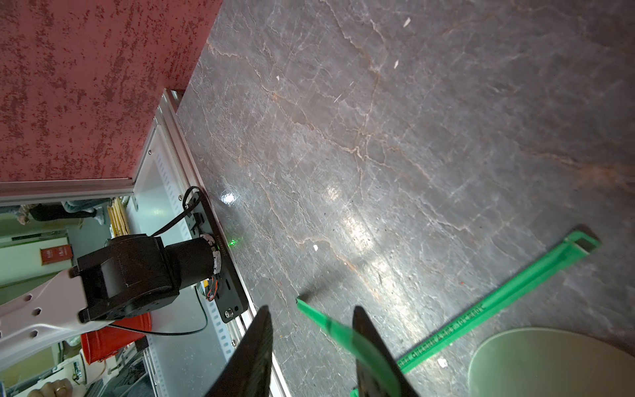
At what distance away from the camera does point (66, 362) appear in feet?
2.231

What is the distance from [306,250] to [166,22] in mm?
395

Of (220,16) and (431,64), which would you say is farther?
(220,16)

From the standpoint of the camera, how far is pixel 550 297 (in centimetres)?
14.3

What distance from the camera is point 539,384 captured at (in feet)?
0.488

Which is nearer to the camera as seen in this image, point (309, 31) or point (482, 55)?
point (482, 55)

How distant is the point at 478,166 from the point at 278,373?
0.333 metres

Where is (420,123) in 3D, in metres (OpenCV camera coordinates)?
(0.086, -0.053, 0.179)

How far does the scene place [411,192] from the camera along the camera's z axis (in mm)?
187

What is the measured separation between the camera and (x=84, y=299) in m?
0.234

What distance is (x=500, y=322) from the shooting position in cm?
15.9

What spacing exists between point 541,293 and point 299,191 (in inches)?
8.29

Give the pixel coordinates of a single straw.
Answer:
(323, 318)

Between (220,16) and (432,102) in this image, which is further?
(220,16)

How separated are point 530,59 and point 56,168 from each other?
0.734m

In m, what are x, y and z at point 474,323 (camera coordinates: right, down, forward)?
(0.121, 0.090, 0.167)

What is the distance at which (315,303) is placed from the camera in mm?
257

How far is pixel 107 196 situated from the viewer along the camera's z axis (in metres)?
0.548
